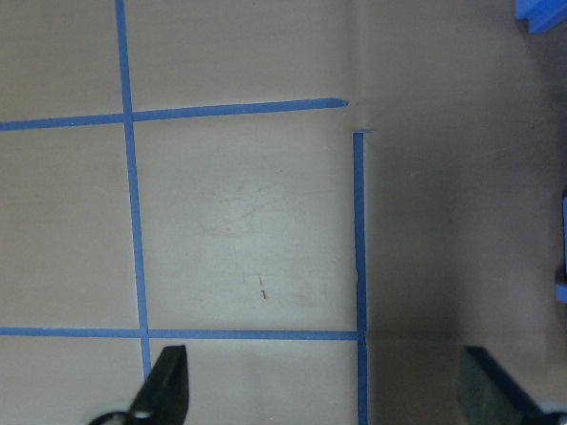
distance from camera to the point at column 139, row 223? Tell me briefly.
Maybe 48.0 cm.
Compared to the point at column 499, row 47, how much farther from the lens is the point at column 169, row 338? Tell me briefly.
I'd say 8.0 cm.
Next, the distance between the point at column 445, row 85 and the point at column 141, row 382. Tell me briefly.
Straight line: 45.1 cm.
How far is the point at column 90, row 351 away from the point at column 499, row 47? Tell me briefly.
Best guess: 53.4 cm.
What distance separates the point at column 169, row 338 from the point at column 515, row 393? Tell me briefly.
approx 43.2 cm
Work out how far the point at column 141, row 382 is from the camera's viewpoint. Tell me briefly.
Estimated at 50.1 cm.
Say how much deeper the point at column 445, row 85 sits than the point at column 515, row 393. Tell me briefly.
About 30.9 cm.
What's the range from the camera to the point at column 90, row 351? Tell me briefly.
It's roughly 50.6 cm from the lens.
